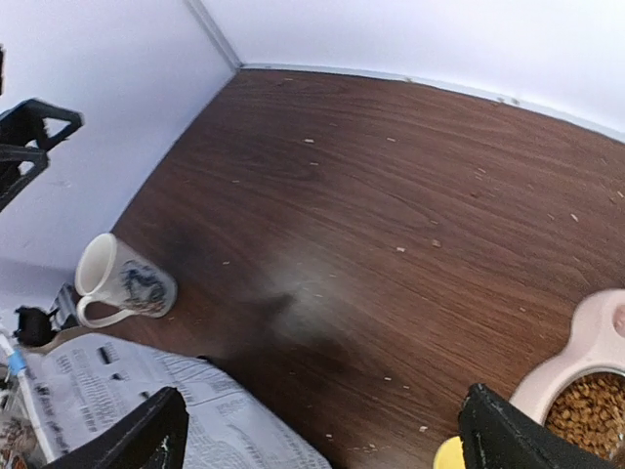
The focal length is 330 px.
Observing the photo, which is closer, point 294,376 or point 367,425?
point 367,425

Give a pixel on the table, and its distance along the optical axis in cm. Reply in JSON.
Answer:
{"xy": [294, 287], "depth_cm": 41.6}

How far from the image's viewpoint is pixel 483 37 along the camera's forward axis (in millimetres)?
384

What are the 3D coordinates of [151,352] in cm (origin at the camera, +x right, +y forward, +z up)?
(-15.9, 27.7, -11.5)

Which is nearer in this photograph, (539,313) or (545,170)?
(539,313)

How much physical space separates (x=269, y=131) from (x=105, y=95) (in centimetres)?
39.0

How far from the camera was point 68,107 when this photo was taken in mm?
525

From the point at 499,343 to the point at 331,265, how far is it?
0.722ft

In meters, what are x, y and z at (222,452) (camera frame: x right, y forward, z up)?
(-0.069, 0.196, -0.159)

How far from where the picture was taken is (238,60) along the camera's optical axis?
2.593 feet

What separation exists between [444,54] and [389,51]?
0.11m

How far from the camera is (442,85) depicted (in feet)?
1.61

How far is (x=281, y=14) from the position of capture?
1.876ft

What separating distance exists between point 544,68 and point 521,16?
0.09 metres

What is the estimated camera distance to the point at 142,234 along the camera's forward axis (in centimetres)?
59.4

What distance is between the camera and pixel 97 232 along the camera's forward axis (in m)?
0.67

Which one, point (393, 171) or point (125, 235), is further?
point (125, 235)

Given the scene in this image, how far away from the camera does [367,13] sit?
1.540 feet
